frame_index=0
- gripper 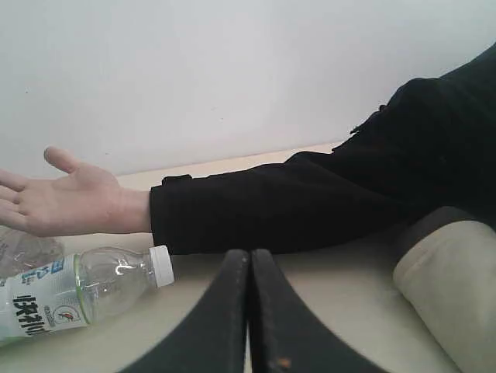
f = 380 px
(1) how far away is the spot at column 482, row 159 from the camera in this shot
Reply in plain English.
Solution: I'd estimate 13.5 inches.
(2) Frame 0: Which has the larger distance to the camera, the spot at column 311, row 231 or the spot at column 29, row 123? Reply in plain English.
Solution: I'd go with the spot at column 29, row 123.
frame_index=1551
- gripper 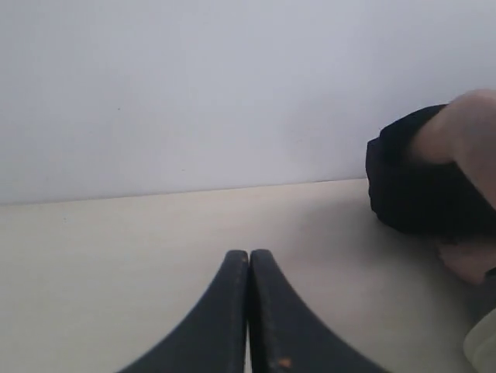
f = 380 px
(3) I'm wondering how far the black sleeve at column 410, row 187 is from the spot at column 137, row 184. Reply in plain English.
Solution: Somewhere around 18.3 inches.
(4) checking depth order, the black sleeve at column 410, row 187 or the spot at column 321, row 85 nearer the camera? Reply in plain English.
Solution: The black sleeve at column 410, row 187 is nearer.
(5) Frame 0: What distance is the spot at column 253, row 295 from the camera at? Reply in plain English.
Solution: Looks like 3.8 inches.
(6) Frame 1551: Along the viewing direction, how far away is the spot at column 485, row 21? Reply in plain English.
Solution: That's 23.5 inches.
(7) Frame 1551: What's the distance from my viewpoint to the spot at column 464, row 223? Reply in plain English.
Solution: Maybe 19.3 inches.
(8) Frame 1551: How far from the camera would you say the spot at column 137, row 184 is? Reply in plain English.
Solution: That's 27.8 inches.
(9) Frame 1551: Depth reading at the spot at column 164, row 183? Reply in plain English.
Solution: The spot at column 164, row 183 sits about 27.8 inches away.
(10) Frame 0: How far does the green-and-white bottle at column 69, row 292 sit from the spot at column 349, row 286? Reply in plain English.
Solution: 10.8 inches
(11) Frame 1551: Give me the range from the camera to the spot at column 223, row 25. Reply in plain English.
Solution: 23.3 inches or so.
